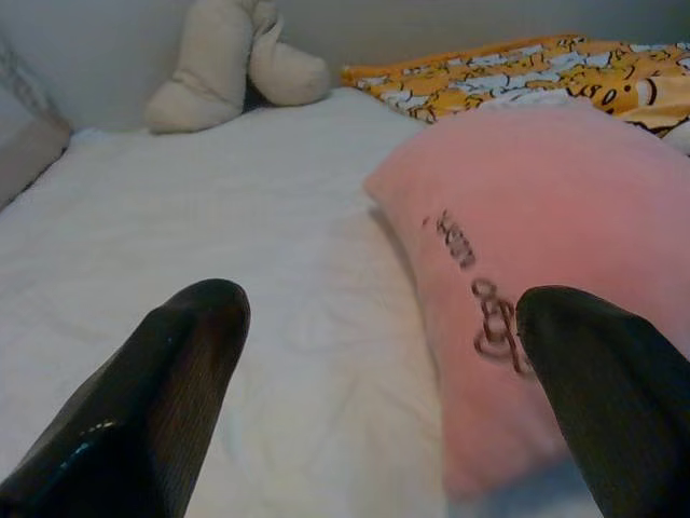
I'd like to know which is nearer the camera: the point at (238,151) or the pillow at (539,237). Write "can't see it" for anything that's not in the picture.
the pillow at (539,237)
I want to know how far the point at (608,214) is from the camera.
25.3 cm
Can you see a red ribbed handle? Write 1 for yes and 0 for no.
0
